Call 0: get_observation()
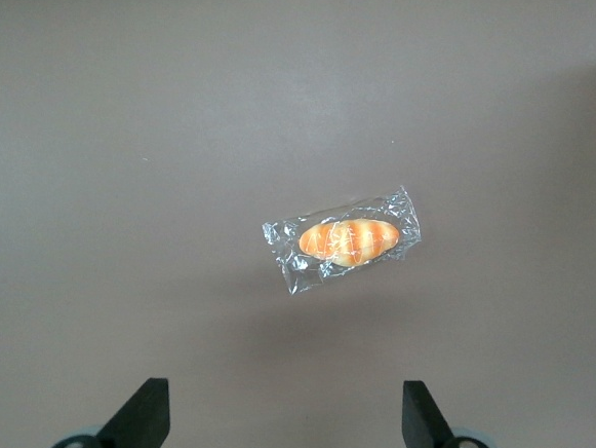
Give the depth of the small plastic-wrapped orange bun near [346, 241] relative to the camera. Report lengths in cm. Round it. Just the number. 51
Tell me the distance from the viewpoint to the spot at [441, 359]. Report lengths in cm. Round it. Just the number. 56
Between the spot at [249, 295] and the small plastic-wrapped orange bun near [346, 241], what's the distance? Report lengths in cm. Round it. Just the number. 16
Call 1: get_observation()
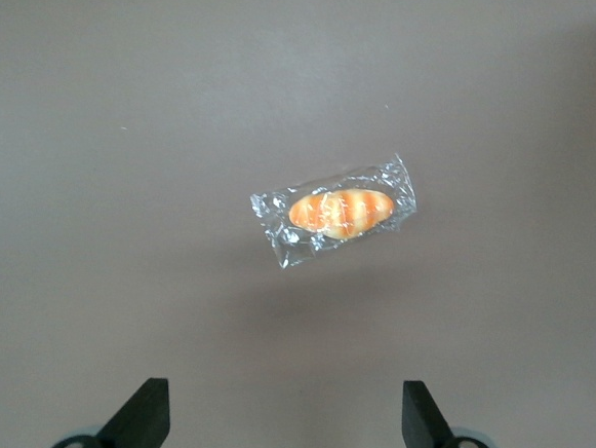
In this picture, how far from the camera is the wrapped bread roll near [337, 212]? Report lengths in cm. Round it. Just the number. 49
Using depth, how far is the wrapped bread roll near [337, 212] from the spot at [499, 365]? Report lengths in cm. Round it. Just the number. 33
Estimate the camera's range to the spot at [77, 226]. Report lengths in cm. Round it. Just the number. 53
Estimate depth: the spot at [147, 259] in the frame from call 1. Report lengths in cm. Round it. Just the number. 54
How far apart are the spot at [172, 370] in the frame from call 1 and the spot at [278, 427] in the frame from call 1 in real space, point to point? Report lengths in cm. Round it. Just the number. 18
